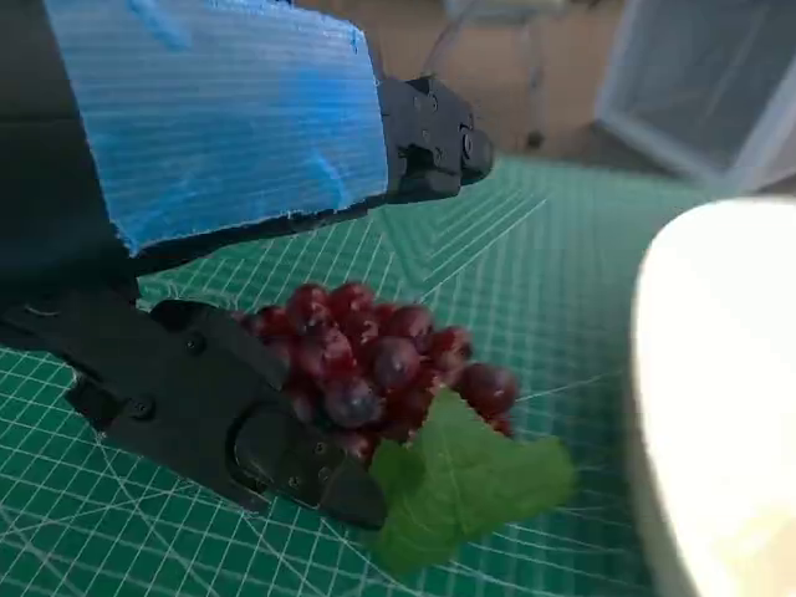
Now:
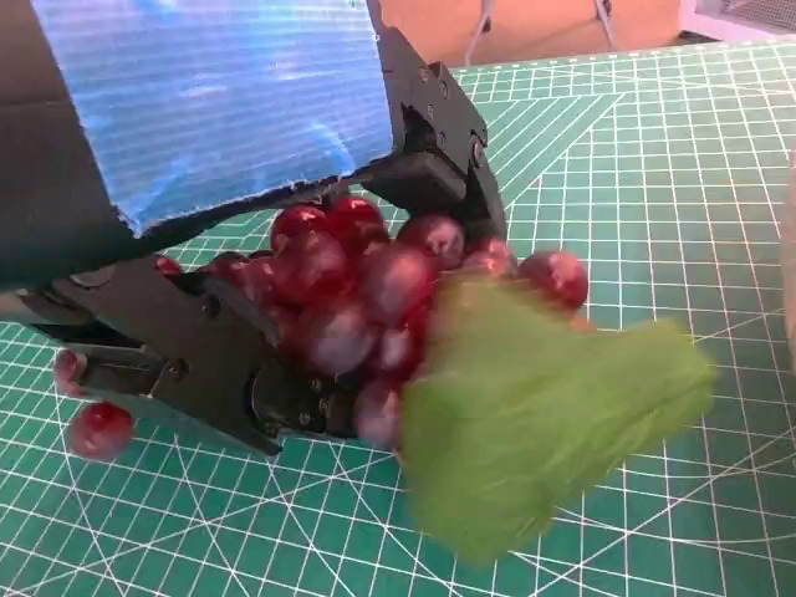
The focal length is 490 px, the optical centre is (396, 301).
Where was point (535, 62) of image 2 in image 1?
hidden
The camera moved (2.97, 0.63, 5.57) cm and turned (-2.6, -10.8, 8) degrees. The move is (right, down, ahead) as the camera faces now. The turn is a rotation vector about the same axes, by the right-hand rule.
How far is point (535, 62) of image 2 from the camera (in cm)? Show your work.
Same point in image 1: hidden, so can't triangulate
Depth ≈ 27.3 cm
